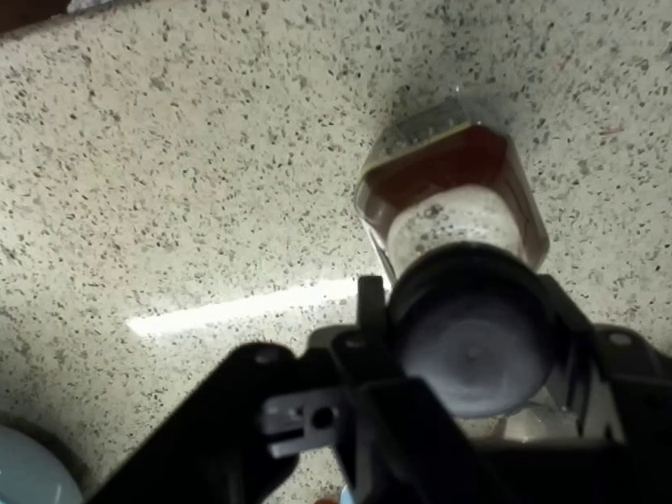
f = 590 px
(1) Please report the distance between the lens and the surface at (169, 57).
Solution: 0.328 m
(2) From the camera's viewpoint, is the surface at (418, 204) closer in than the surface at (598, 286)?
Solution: yes
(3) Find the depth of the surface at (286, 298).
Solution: 0.381 m
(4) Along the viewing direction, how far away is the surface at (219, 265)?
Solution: 0.376 m
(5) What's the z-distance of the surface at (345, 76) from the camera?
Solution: 0.322 m
